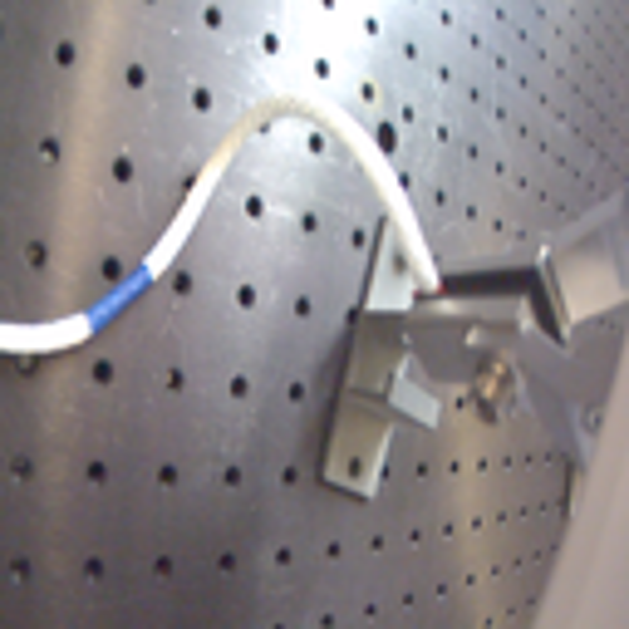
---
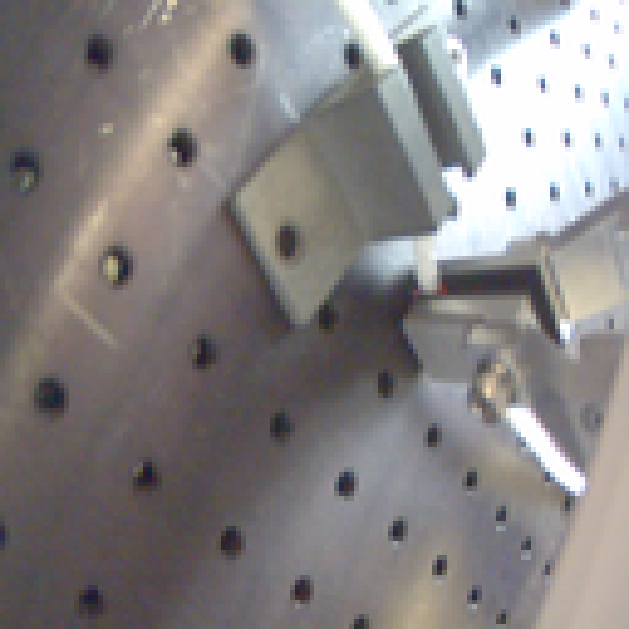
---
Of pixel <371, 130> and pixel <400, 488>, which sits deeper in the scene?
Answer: Pixel <400, 488>.
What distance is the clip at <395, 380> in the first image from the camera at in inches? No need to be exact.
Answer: Approx. 7 in.
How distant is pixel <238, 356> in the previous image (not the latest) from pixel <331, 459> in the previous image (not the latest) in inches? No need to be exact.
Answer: Approx. 2 in.
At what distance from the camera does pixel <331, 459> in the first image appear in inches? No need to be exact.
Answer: Approx. 8 in.
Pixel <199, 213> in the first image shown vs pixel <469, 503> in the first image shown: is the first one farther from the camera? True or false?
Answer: False.
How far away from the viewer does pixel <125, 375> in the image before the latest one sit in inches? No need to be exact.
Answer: Approx. 6 in.
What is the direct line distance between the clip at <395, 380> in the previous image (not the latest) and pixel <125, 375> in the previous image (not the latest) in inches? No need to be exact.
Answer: Approx. 4 in.
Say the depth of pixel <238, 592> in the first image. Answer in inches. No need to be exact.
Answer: Approx. 7 in.
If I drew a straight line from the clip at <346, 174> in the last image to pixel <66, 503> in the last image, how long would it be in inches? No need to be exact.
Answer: Approx. 3 in.
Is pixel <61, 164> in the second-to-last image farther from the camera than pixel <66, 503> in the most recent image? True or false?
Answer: True.
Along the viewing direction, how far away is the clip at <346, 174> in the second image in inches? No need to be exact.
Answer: Approx. 5 in.
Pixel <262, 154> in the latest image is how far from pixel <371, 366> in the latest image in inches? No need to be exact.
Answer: Approx. 2 in.
